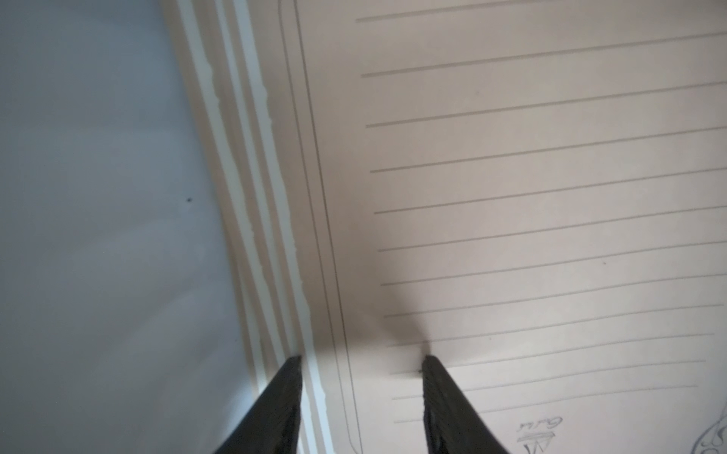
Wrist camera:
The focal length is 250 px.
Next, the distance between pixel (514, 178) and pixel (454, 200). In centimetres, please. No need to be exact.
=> 2 cm.
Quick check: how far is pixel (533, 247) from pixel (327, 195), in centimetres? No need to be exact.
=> 7 cm.
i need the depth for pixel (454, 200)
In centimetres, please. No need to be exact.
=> 8 cm.
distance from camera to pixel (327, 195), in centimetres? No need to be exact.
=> 8 cm.
